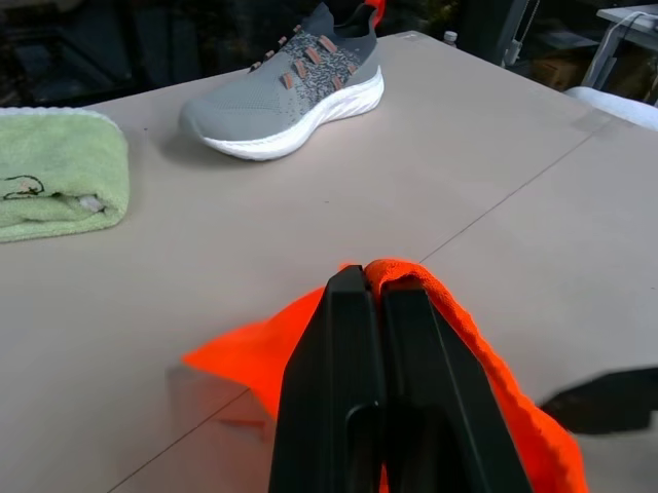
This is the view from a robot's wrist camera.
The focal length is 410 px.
the spot at pixel 188,191 depth estimate: 356 mm
the spot at pixel 537,180 vs the spot at pixel 334,253 farther: The spot at pixel 537,180
shallower of the spot at pixel 507,241 and the spot at pixel 146,446: The spot at pixel 146,446
the spot at pixel 179,201 z distance from camera: 345 mm
the spot at pixel 185,204 camera distance: 344 mm
the spot at pixel 146,446 distance from the spot at pixel 185,204: 197 mm
